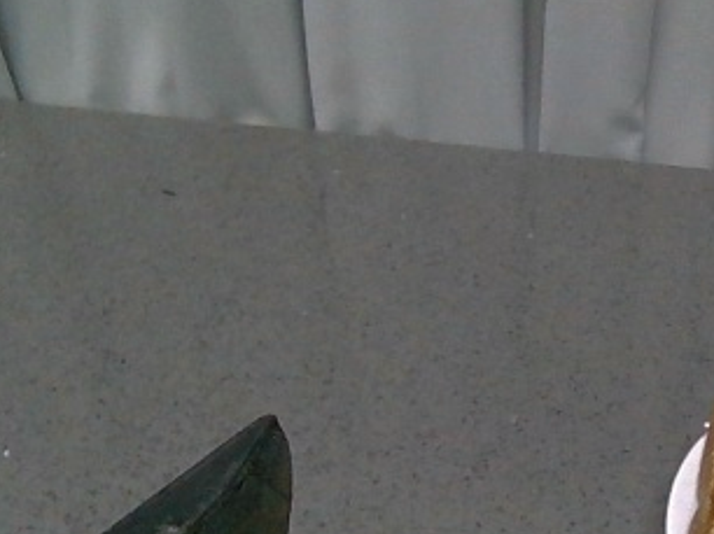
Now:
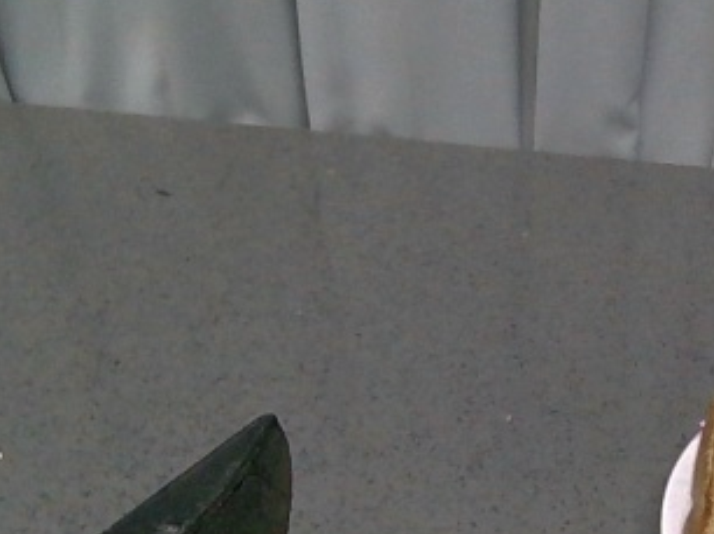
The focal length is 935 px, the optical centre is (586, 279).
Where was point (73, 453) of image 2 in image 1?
[79, 451]
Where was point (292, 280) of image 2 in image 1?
[298, 280]
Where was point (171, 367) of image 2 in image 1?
[177, 366]
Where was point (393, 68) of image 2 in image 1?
[398, 69]
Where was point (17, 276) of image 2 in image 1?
[23, 274]
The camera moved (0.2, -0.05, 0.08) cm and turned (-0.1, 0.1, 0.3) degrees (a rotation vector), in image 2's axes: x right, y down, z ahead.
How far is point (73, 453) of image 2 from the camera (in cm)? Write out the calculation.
Match in image 1: (79, 451)
Lens distortion: small
Corrected for the turn = (79, 451) rotated by (0.1, -0.1, -0.3) degrees = (78, 452)
Shift in x = 78 - 73 = 5 px, too small to triangulate
Depth ≈ 44.7 cm
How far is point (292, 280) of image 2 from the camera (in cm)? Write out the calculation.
Match in image 1: (298, 280)
Lens distortion: small
Corrected for the turn = (298, 280) rotated by (0.1, -0.1, -0.3) degrees = (296, 280)
Shift in x = 296 - 292 = 4 px, too small to triangulate
Depth ≈ 58.4 cm
